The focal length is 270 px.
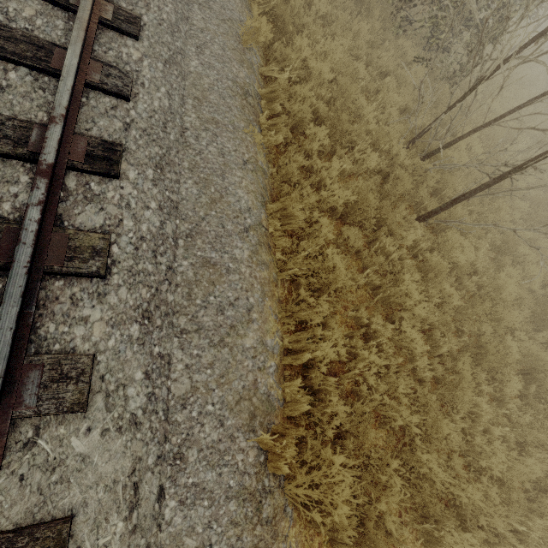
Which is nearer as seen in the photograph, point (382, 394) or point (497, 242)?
point (382, 394)

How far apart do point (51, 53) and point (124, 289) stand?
2.46m

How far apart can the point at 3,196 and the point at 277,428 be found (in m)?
3.05

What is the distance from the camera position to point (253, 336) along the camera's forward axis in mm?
2879

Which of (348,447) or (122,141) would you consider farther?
(348,447)

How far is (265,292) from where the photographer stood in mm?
3205

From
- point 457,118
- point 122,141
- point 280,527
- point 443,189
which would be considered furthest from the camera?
point 457,118

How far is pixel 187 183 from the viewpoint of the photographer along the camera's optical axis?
10.1 feet

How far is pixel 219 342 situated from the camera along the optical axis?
267cm

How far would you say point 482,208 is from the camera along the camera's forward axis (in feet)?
22.3

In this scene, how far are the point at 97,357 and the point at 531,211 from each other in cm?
1094

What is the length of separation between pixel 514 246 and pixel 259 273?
7.78 meters

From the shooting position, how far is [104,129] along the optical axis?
8.84 ft

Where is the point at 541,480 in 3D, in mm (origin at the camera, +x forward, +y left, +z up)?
(4496, -4391, -3393)

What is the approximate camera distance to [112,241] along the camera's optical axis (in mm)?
2395

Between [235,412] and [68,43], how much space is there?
13.4 ft

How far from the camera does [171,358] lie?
2.44m

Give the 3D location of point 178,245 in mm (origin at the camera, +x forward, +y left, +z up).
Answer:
(2809, 979, 294)

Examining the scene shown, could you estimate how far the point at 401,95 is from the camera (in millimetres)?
6895

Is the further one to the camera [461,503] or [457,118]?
[457,118]

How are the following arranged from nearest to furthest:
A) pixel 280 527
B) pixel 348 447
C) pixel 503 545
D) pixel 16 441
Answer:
pixel 16 441 < pixel 280 527 < pixel 348 447 < pixel 503 545

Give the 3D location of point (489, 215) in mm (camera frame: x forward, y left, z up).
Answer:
(6832, -5370, 1462)

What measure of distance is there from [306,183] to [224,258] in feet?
7.36
